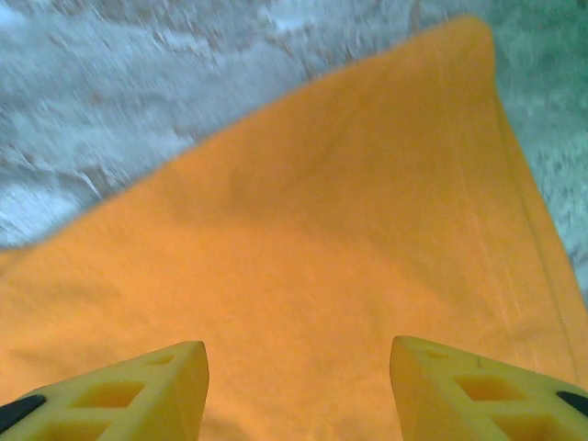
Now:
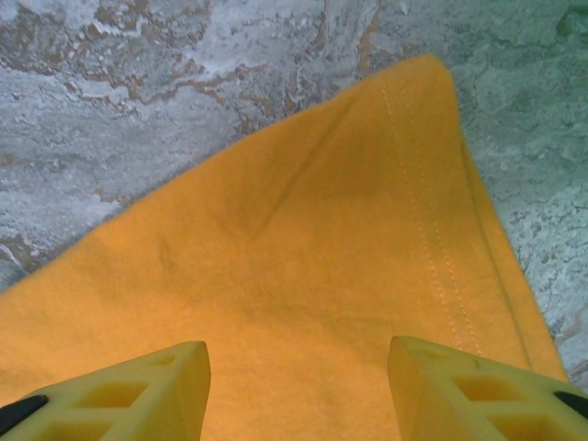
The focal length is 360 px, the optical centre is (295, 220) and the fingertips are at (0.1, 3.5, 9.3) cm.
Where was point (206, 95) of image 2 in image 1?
[277, 48]
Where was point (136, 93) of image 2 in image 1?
[216, 45]
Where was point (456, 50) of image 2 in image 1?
[492, 17]
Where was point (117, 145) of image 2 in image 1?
[195, 88]
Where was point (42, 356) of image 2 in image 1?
[116, 273]
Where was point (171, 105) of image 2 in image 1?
[246, 56]
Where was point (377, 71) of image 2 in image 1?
[425, 31]
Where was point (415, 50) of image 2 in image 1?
[458, 15]
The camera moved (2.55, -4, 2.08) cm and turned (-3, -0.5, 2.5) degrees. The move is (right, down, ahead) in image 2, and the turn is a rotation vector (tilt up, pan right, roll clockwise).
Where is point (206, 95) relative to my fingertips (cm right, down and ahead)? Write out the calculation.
In image 1: (277, 48)
Lens distortion: small
Corrected for the turn = (277, 48) rotated by (3, 0.5, -2.5) degrees = (272, 25)
Shift in y = 25 − 95 = -70 px
Pixels from centre = 25 − 220 = -195 px
Depth = (focal length × move down − pixels from centre × move ahead) ÷ shift = (360 × (-4) − (-195) × 2.08) ÷ (-70) = (-1440 − (-405.6)) ÷ (-70) = -1034.4 ÷ (-70) = 14.8 cm
Right of the camera = (x − centre x) × depth ÷ focal length = (206 − 295) × 14.8 ÷ 360 = -3.7 cm
Down from the camera = (y − centre y) × depth ÷ focal length = (95 − 220) × 14.8 ÷ 360 = -5.1 cm
Offset = (right, down, depth) − fingertips = (-3.7, -5.1, 14.8) − (0.1, 3.5, 9.3) = (-3.8, -8.6, 5.5) cm
Is that point where the fingertips would close? no
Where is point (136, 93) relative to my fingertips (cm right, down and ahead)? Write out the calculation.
In image 1: (216, 45)
Lens distortion: small
Corrected for the turn = (216, 45) rotated by (3, 0.5, -2.5) degrees = (209, 25)
Shift in x = 209 − 136 = 73 px
Pixels from centre = 209 − 295 = -86 px
Depth = (focal length × move right − pixels from centre × move ahead) ÷ shift = (360 × 2.55 − (-86) × 2.08) ÷ 73 = (918 − (-178.88)) ÷ 73 = 1096.88 ÷ 73 = 15.0 cm
Right of the camera = (x − centre x) × depth ÷ focal length = (136 − 295) × 15.0 ÷ 360 = -6.6 cm
Down from the camera = (y − centre y) × depth ÷ focal length = (93 − 220) × 15.0 ÷ 360 = -5.3 cm
Offset = (right, down, depth) − fingertips = (-6.6, -5.3, 15.0) − (0.1, 3.5, 9.3) = (-6.7, -8.8, 5.7) cm
Is that point where the fingertips would close? no
